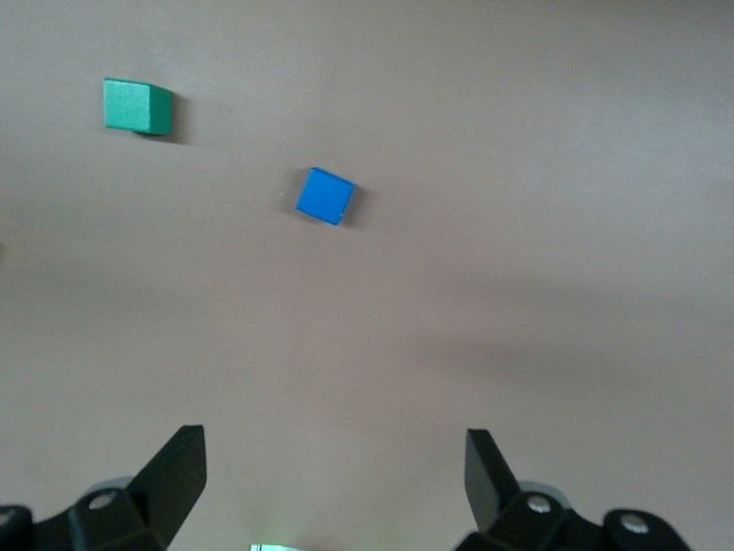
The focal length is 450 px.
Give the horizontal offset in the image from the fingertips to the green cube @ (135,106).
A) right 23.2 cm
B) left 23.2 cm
B
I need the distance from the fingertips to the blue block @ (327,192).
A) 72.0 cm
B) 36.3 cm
B
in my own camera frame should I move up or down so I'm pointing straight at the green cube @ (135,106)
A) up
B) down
A
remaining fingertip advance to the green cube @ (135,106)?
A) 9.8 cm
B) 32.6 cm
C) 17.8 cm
B
